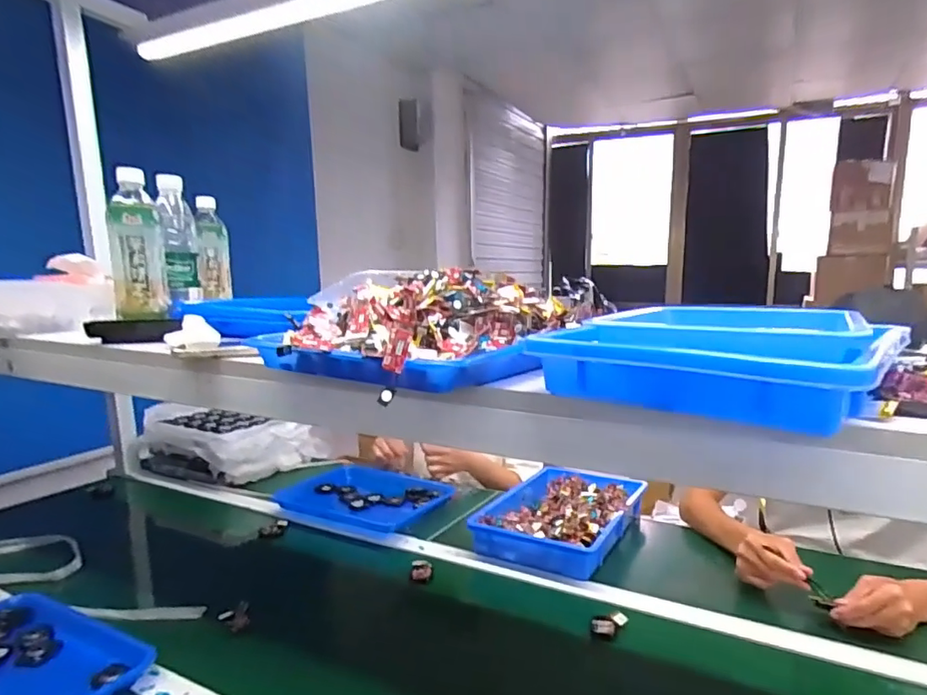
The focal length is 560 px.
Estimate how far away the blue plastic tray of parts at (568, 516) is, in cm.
114.0
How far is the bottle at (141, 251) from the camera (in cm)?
77.2
